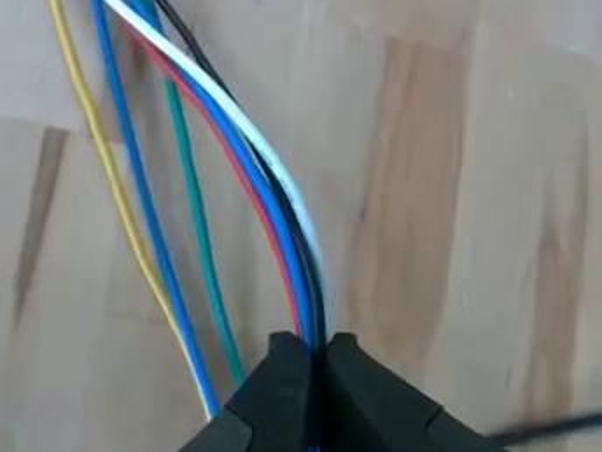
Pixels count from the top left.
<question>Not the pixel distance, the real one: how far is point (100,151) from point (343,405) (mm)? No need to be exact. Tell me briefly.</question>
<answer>roughly 89 mm</answer>
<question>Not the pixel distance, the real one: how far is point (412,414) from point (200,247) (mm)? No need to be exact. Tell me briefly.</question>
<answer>roughly 81 mm</answer>
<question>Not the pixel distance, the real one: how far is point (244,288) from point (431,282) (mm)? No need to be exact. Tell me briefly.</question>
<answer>roughly 53 mm</answer>
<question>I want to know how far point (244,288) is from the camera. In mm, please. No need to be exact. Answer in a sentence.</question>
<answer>I'd say 142 mm.</answer>
